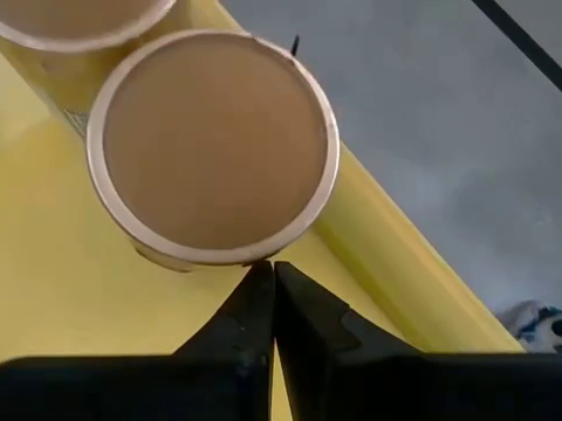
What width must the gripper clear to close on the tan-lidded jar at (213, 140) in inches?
2.4
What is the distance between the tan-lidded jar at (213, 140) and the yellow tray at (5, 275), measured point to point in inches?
5.7
